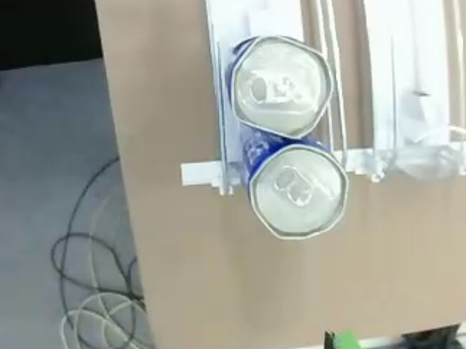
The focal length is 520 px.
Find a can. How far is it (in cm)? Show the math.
Position in the image: (279, 78)
Opposite edges: (264, 130), (293, 41)
Span in the image = √((293 − 264)² + (130 − 41)²) = 94 px
Physical span ≈ 4.7 cm
Distance = focal length × physical span ÷ span in the image = 520 × 4.7 ÷ 94 = 26.0 cm
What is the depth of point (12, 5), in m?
0.841
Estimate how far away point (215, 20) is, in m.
0.368
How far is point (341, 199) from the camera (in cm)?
26.3
